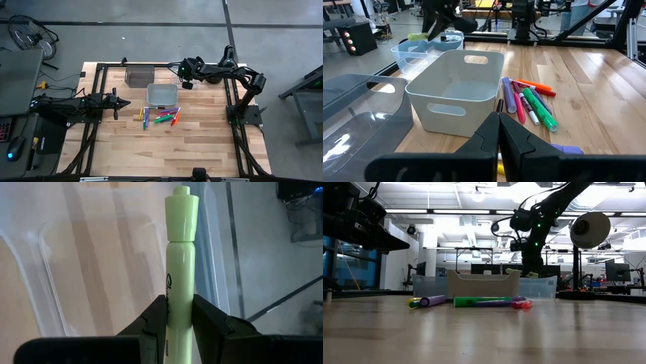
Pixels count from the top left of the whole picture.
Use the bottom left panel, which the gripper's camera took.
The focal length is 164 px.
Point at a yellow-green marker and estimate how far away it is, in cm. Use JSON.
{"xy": [180, 257], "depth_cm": 8.4}
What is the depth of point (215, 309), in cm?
8.2
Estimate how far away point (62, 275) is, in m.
0.146
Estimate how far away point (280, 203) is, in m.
1.755
